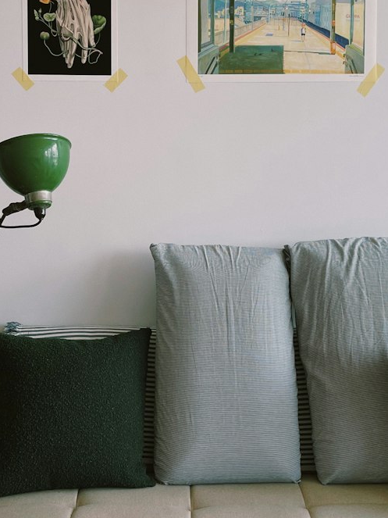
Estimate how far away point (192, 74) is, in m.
2.541
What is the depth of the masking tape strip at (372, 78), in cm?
256.4
